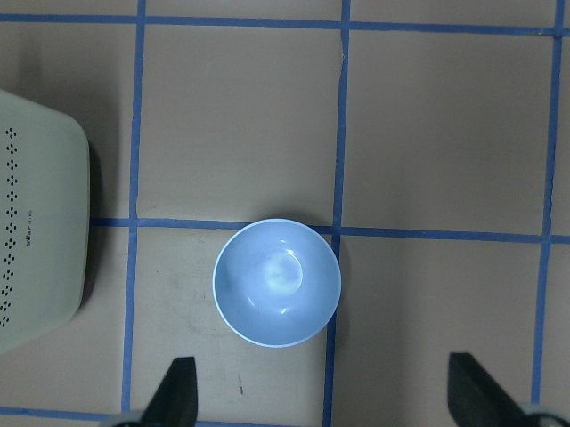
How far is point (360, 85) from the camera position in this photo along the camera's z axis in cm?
47.9

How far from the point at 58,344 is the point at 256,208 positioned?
29.0cm

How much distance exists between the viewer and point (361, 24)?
0.48 meters

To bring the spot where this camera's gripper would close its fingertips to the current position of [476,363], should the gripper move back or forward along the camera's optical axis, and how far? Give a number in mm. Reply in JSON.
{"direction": "back", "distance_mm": 26}

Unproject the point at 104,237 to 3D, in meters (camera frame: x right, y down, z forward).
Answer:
(-0.217, 0.027, 0.491)

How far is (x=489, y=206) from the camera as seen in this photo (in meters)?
0.48

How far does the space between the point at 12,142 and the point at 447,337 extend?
19.13 inches

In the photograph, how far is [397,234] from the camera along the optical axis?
1.578 ft

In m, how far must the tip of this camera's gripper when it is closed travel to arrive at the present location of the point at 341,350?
0.34

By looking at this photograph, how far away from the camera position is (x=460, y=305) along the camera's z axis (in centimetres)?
47.9

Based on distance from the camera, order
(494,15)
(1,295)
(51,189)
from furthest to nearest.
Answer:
(494,15), (51,189), (1,295)

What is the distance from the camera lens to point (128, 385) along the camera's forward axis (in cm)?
49.4

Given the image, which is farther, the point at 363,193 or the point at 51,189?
the point at 363,193

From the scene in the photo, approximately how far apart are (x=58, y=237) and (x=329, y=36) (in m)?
0.37

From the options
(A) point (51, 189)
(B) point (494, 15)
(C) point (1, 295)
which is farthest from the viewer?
(B) point (494, 15)

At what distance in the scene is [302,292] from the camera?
47.7cm

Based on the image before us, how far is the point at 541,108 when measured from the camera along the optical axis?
47.2 cm

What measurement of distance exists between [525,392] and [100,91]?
2.003 feet

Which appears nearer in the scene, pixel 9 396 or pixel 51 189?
pixel 51 189

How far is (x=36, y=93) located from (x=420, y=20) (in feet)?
1.51

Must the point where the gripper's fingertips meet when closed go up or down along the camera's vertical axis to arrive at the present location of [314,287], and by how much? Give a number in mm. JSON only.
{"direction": "down", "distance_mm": 25}

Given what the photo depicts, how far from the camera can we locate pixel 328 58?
0.48 metres

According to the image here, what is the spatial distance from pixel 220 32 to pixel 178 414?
45.5 centimetres

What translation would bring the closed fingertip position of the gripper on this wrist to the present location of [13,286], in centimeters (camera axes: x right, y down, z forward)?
(-25.3, 0.5, 20.3)

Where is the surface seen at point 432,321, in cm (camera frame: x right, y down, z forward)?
(16.9, 12.4, 48.1)

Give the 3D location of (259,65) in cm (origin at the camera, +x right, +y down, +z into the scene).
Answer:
(-3.2, -17.5, 48.2)
